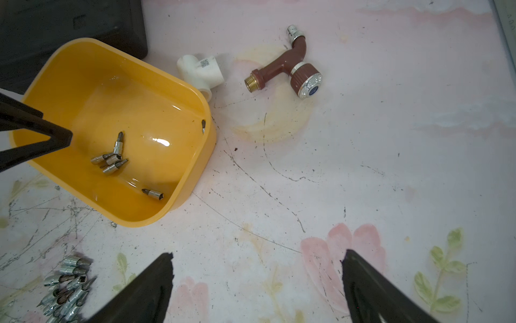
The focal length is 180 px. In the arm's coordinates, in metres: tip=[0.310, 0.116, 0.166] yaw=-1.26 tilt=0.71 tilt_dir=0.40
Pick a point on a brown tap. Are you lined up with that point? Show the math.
Brown tap: pixel (307, 77)
Where the gripper would land if lowered vertically: (264, 227)
Offset right in the image ~ 0.056 m
Offset up in the image ~ 0.176 m
Image right, in the arm's axes = (cos(yaw), sin(yaw)) = (cos(-1.26), sin(-1.26)) = (0.306, -0.952)
Image up, in the arm's axes = (-sin(yaw), cos(yaw)) = (0.952, 0.306)
Move = offset right * image right + offset up * image up = 0.056 * (0.306, -0.952) + 0.176 * (0.952, 0.306) = (0.185, 0.001) m
New position = tip + move = (0.310, 0.116) + (0.185, 0.001) = (0.495, 0.117) m
Distance to move = sqrt(0.185**2 + 0.001**2) = 0.185 m
Lined up (within 0.02 m)? 0.185 >= 0.02, so no
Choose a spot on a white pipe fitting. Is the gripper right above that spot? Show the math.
White pipe fitting: pixel (199, 73)
Where the gripper would land if lowered vertically: (264, 227)
Offset right in the image ~ -0.089 m
Offset up in the image ~ 0.191 m
Image right, in the arm's axes = (cos(yaw), sin(yaw)) = (cos(-1.26), sin(-1.26)) = (0.306, -0.952)
Image up, in the arm's axes = (-sin(yaw), cos(yaw)) = (0.952, 0.306)
Move = offset right * image right + offset up * image up = -0.089 * (0.306, -0.952) + 0.191 * (0.952, 0.306) = (0.155, 0.143) m
New position = tip + move = (0.310, 0.116) + (0.155, 0.143) = (0.465, 0.259) m
Distance to move = sqrt(0.155**2 + 0.143**2) = 0.211 m
Lined up (within 0.02 m)? 0.211 >= 0.02, so no
